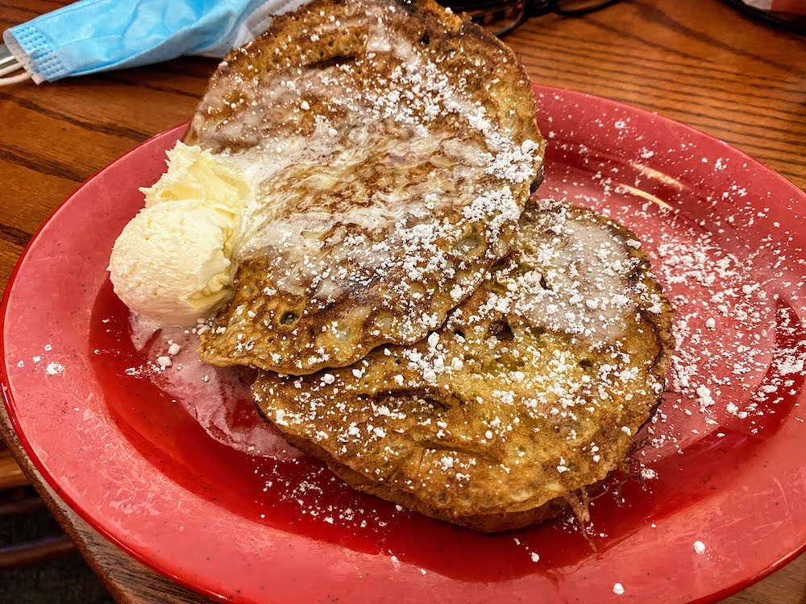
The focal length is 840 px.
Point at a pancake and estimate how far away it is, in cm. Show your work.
Pixel: (500, 383)
Edge pixels: (333, 470), (662, 296)
Size in the image = √((662 - 333)² + (470 - 296)²) = 372 px
True size ≈ 11.5 cm
Distance from the camera = focal length · true size / size in the image = 840 · 11.5 / 372 = 26.0 cm
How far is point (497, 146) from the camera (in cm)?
30.3
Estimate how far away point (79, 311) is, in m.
0.310
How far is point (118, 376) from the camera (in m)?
0.293
